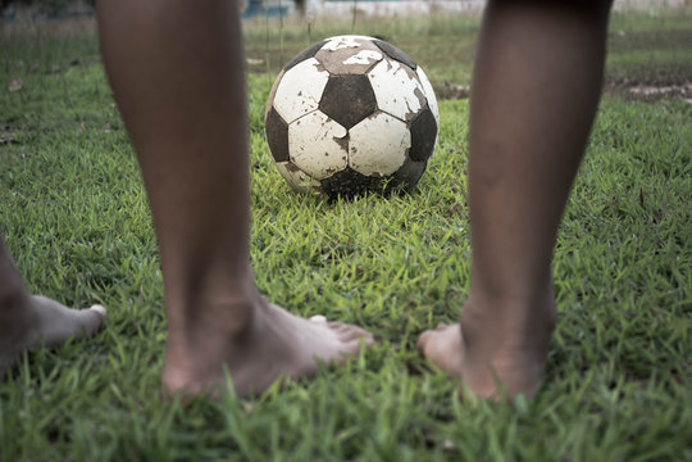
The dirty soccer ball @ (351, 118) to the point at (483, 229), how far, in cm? 44.6
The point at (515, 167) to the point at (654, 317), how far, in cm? 26.4
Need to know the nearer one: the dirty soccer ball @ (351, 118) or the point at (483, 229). point at (483, 229)
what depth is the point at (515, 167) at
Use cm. 78.2
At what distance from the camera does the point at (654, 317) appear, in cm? 93.9
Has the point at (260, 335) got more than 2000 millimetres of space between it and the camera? No
